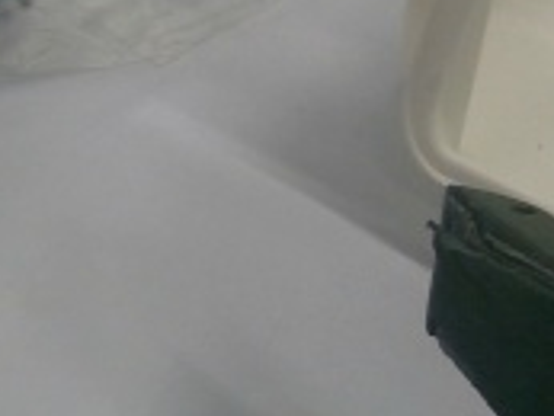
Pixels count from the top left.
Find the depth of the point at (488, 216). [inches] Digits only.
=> 3.7
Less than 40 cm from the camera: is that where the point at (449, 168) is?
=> yep
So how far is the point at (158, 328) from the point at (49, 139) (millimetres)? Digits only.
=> 71
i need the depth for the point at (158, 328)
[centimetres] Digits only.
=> 16.1
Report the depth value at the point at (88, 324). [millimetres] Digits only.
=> 159
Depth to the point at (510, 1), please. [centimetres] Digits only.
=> 25.1
